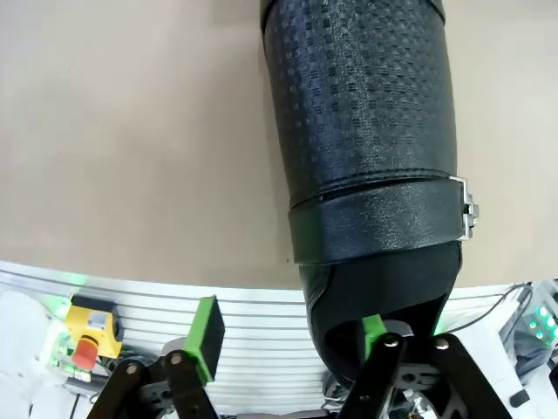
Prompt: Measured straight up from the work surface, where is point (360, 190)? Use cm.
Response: 7.1

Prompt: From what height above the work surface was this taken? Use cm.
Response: 15.9

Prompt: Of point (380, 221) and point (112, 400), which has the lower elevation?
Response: point (380, 221)

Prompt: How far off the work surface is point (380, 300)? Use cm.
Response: 8.7

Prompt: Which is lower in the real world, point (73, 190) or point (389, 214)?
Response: point (73, 190)

